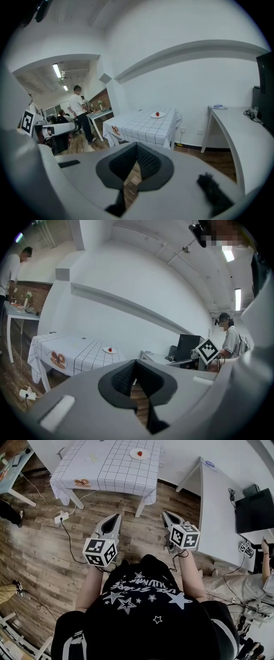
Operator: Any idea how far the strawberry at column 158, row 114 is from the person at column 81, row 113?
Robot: roughly 182cm
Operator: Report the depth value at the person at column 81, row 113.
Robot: roughly 138cm
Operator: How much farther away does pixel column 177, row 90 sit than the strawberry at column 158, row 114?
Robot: roughly 11cm
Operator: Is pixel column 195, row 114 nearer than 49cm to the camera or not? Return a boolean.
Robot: false
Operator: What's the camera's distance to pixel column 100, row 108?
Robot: roughly 291cm
